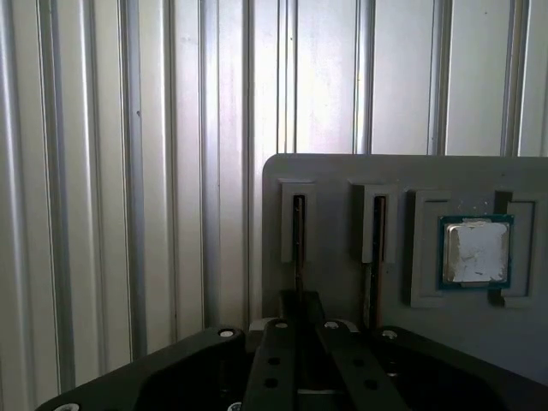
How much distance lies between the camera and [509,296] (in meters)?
0.165

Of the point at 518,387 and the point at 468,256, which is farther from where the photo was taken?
the point at 468,256

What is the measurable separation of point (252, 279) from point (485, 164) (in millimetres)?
132

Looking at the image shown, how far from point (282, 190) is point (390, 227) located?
5.0cm

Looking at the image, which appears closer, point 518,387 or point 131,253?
point 518,387

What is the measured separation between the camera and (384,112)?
0.565 ft

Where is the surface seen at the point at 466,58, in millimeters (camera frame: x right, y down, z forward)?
(97, -77, 170)

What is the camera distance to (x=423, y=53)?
170 millimetres

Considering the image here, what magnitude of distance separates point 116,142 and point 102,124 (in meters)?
0.012

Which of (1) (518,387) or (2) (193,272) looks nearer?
(1) (518,387)

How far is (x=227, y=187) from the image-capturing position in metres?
0.175

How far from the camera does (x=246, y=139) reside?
17.3cm

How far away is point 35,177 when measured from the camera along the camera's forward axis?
17.3cm

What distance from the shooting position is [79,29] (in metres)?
0.166

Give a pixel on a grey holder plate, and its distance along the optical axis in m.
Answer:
(343,176), 0.166 m

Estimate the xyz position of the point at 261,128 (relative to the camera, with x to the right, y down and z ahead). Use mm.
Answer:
(-7, -41, 172)

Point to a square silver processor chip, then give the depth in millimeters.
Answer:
(476, 250), 160 millimeters

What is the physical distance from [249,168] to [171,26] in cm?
8.0

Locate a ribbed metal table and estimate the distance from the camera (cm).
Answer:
(128, 170), 17.4 cm

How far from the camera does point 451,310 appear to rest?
17.4 centimetres

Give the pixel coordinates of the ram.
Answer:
(297, 248)
